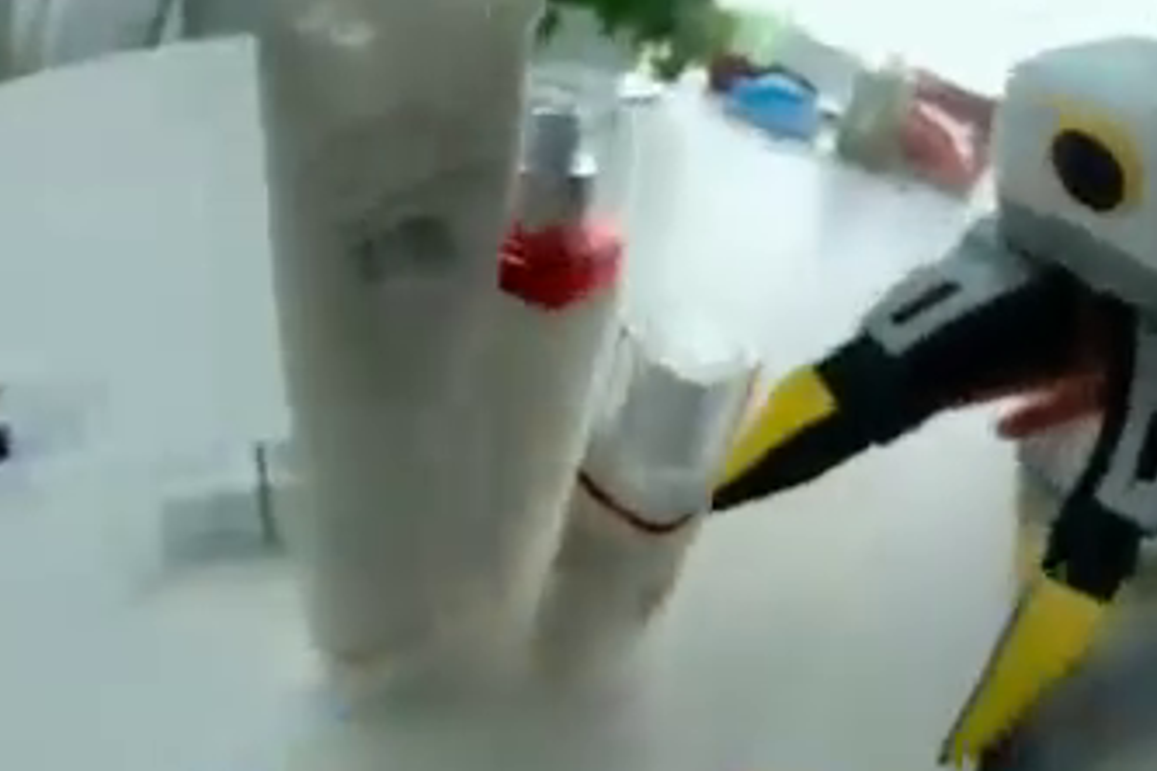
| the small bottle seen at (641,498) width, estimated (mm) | 31 |
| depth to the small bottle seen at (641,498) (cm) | 16.4 |
